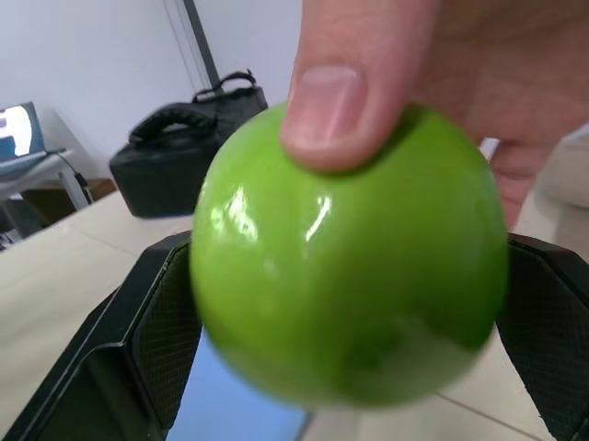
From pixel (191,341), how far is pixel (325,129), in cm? 5.2 centimetres
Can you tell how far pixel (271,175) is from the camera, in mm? 63 millimetres
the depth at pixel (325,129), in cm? 6.2 centimetres
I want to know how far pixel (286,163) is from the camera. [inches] 2.5 inches
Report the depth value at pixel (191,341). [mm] 78 millimetres
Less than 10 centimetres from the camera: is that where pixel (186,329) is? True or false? true
